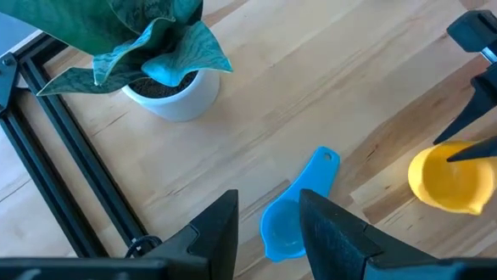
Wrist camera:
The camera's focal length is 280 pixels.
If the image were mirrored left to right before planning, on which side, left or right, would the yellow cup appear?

Left.

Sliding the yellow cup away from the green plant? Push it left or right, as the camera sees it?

Right.

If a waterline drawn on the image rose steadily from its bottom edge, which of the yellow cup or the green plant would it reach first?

The yellow cup.

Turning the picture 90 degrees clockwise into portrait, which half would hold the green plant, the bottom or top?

Top.

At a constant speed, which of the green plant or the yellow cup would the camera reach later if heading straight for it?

The yellow cup.

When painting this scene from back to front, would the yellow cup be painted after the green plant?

No.

